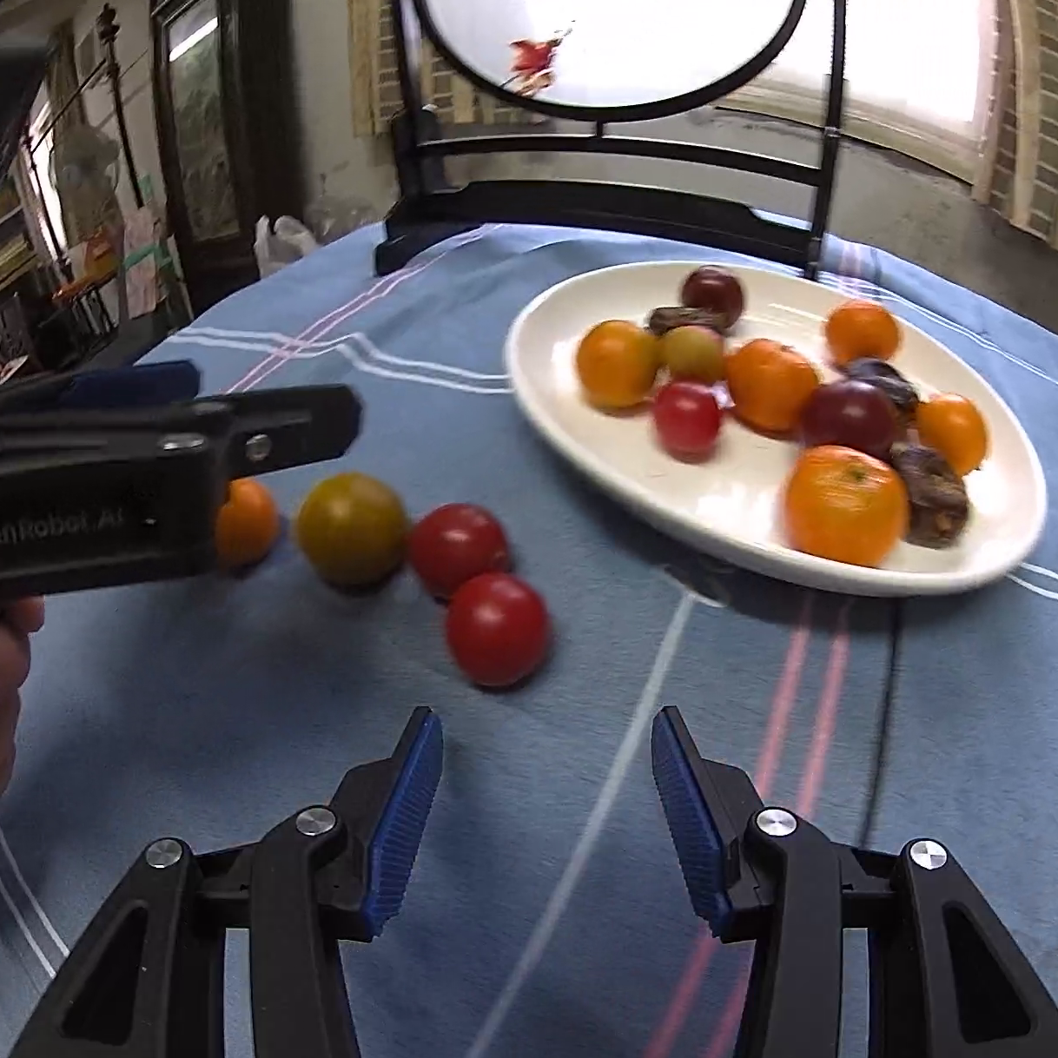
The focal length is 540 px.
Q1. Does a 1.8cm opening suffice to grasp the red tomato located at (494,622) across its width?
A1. no

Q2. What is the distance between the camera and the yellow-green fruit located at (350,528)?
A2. Looks like 16.0cm.

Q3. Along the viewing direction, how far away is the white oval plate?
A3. 18.6cm or so.

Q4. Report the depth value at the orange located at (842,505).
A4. Maybe 14.5cm.

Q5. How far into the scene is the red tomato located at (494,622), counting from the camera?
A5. That's 14.0cm.

